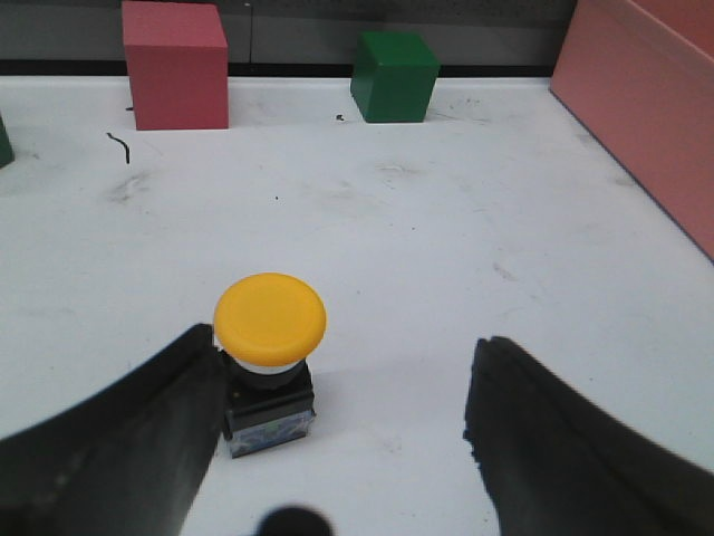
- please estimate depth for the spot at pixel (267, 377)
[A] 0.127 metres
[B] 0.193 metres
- [B]
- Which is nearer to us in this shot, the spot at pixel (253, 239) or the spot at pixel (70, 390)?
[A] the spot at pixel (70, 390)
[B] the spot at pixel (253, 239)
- [A]
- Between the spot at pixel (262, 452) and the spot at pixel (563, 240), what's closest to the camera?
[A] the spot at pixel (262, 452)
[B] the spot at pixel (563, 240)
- [A]
